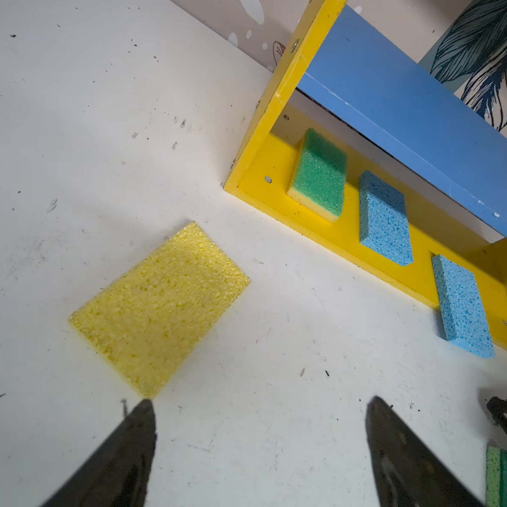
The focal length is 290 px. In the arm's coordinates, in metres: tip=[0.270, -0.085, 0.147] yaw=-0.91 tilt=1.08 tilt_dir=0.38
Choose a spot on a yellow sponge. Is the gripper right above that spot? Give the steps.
Yellow sponge: pixel (147, 321)
Where the gripper would land: (166, 423)
Gap right in the image ≈ -0.026 m
Gap up in the image ≈ 0.059 m
Image right, in the arm's axes = (cos(yaw), sin(yaw)) = (cos(-0.91), sin(-0.91)) = (0.614, -0.790)
Image up, in the arm's axes = (-sin(yaw), cos(yaw)) = (0.790, 0.614)
Move = gap right × image right + gap up × image up = -0.026 × (0.614, -0.790) + 0.059 × (0.790, 0.614) = (0.031, 0.057) m
Goal = tip + move = (0.270, -0.085) + (0.031, 0.057) = (0.301, -0.028) m
Length of the move = √(0.031² + 0.057²) = 0.065 m
Lined up (within 0.02 m)? 0.065 ≥ 0.02, so no
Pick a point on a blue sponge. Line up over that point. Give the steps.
Blue sponge: pixel (383, 215)
Where the gripper would land: (166, 423)
Gap right in the image ≈ 0.247 m
Gap up in the image ≈ 0.227 m
Image right, in the arm's axes = (cos(yaw), sin(yaw)) = (cos(-0.91), sin(-0.91)) = (0.614, -0.790)
Image up, in the arm's axes = (-sin(yaw), cos(yaw)) = (0.790, 0.614)
Move = gap right × image right + gap up × image up = 0.247 × (0.614, -0.790) + 0.227 × (0.790, 0.614) = (0.331, -0.056) m
Goal = tip + move = (0.270, -0.085) + (0.331, -0.056) = (0.601, -0.141) m
Length of the move = √(0.331² + (-0.056)²) = 0.336 m
Already lined up (within 0.02 m)? 0.336 ≥ 0.02, so no
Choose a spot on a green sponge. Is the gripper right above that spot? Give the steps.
Green sponge: pixel (318, 175)
Where the gripper would land: (166, 423)
Gap right in the image ≈ 0.139 m
Gap up in the image ≈ 0.247 m
Image right, in the arm's axes = (cos(yaw), sin(yaw)) = (cos(-0.91), sin(-0.91)) = (0.614, -0.790)
Image up, in the arm's axes = (-sin(yaw), cos(yaw)) = (0.790, 0.614)
Move = gap right × image right + gap up × image up = 0.139 × (0.614, -0.790) + 0.247 × (0.790, 0.614) = (0.280, 0.042) m
Goal = tip + move = (0.270, -0.085) + (0.280, 0.042) = (0.550, -0.043) m
Length of the move = √(0.280² + 0.042²) = 0.283 m
Lined up (within 0.02 m)? 0.283 ≥ 0.02, so no
